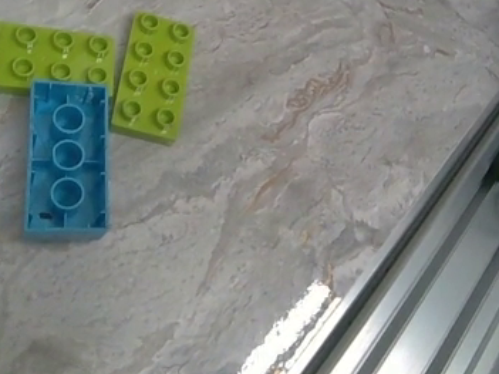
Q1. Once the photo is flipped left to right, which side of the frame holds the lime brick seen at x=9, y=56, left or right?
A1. Right

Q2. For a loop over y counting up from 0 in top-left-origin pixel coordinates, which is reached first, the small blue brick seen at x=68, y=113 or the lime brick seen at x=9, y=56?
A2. The lime brick

